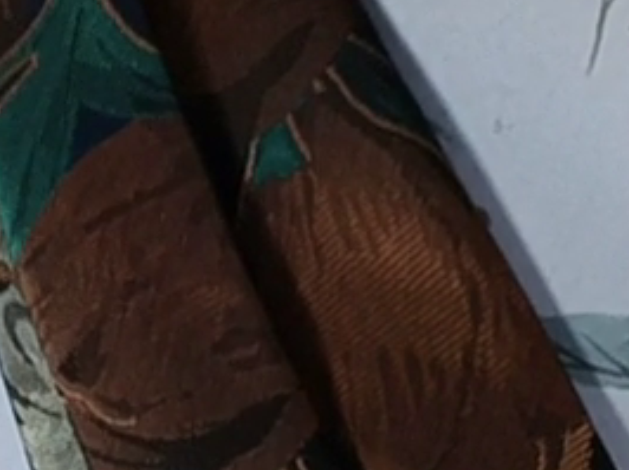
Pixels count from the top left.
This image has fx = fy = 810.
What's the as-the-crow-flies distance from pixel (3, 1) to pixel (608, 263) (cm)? 9.7
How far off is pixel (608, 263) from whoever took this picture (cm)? 9.3
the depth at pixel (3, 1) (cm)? 11.8
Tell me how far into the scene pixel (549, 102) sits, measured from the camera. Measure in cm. 9.8
